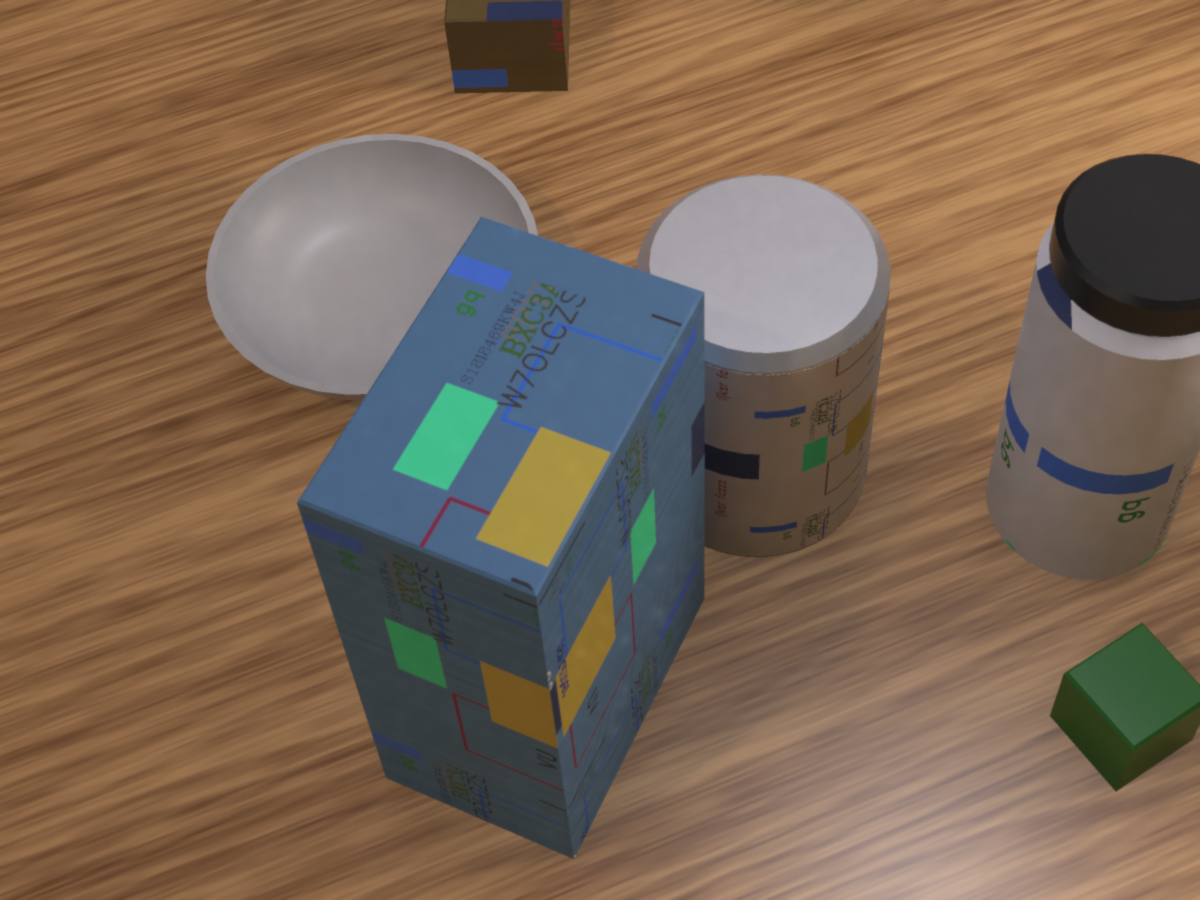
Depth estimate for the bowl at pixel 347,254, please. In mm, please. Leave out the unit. 715
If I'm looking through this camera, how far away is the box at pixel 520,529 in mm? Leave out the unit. 462
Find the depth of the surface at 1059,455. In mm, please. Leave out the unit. 577
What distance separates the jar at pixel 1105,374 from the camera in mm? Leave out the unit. 537
